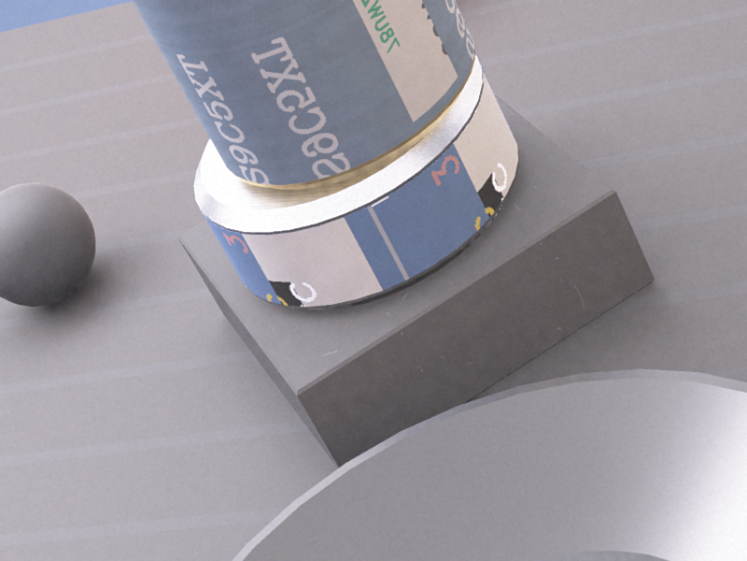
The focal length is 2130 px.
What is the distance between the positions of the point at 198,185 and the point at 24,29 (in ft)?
1.059

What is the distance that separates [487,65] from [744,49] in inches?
3.65

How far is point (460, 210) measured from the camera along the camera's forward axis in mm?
550

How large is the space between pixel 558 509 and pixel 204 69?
0.138 meters

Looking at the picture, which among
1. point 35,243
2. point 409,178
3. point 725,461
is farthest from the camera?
point 35,243

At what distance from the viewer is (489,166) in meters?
0.556

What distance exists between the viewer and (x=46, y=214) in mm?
670

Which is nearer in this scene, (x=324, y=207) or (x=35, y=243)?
(x=324, y=207)

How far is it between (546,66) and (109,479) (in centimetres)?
19.5

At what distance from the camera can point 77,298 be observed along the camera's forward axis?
2.263 feet

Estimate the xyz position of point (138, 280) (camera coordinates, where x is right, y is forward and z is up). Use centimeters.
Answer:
(-7.5, 68.3, 0.0)

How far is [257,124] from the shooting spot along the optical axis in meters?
0.531

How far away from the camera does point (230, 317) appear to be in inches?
24.38

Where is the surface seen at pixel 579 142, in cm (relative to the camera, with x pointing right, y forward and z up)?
(6.2, 63.8, 4.1)

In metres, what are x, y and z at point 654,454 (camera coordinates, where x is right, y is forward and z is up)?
(0.065, 0.496, -0.041)

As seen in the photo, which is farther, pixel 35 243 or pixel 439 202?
pixel 35 243

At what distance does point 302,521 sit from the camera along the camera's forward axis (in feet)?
1.698

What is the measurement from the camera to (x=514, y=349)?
0.562 m

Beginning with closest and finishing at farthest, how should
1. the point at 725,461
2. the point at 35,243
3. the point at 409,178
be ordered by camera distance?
the point at 725,461 → the point at 409,178 → the point at 35,243

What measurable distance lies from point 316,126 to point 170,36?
0.138 ft

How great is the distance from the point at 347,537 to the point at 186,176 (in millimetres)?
236

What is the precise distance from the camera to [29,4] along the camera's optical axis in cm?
307.7

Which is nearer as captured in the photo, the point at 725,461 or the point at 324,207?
the point at 725,461
